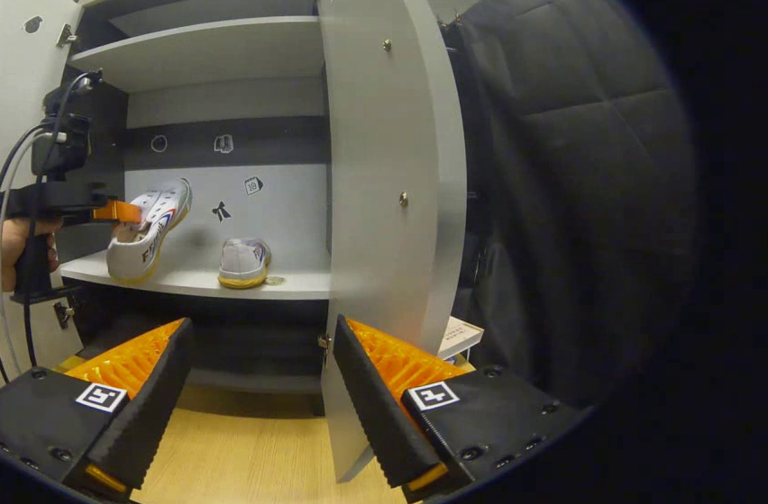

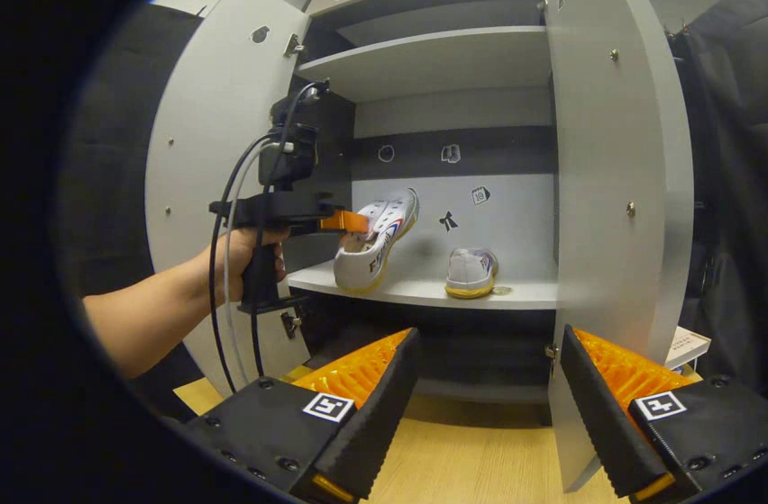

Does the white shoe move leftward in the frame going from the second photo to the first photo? yes
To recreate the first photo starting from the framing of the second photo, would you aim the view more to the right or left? right
